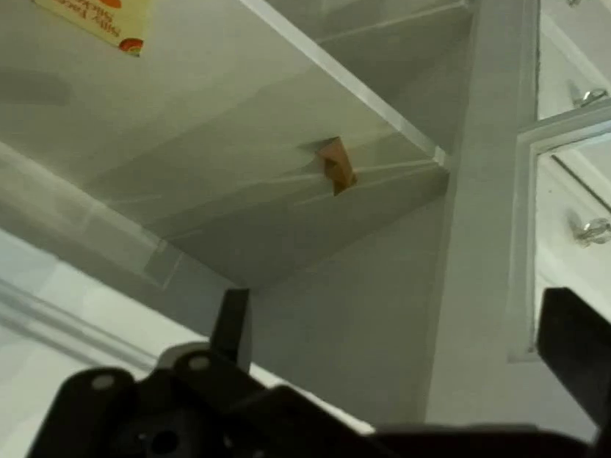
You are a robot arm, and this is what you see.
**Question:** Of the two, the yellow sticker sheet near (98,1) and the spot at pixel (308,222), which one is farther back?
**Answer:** As for the yellow sticker sheet near (98,1) and the spot at pixel (308,222), the farther away is the spot at pixel (308,222).

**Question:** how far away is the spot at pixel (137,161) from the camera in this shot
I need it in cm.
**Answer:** The camera is separated from the spot at pixel (137,161) by 65.8 cm.

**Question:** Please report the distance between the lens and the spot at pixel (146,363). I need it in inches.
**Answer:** The spot at pixel (146,363) is at a depth of 9.7 in.

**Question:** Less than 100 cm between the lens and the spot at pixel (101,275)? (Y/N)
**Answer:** Y.

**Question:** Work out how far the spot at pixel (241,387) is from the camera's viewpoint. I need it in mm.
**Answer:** The distance between the lens and the spot at pixel (241,387) is 104 mm.

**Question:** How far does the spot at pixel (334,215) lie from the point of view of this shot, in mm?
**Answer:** The camera sees the spot at pixel (334,215) at a depth of 646 mm.

